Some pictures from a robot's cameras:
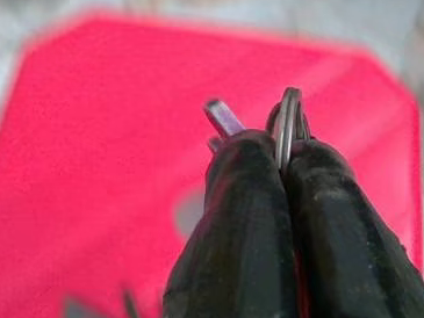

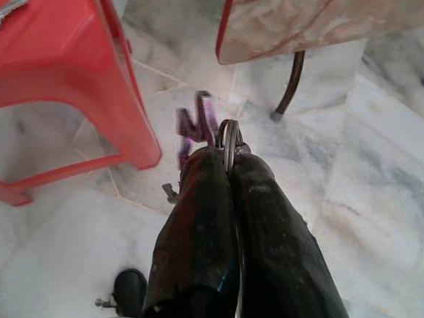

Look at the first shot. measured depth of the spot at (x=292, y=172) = 78 millimetres
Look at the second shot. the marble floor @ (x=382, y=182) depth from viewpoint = 781 millimetres
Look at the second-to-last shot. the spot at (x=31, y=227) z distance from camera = 267 millimetres
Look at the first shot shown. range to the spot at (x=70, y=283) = 255 millimetres
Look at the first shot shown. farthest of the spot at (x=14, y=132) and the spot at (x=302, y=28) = The spot at (x=302, y=28)
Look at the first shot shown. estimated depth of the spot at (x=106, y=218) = 269 millimetres
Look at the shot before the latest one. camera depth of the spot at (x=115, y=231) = 266 millimetres
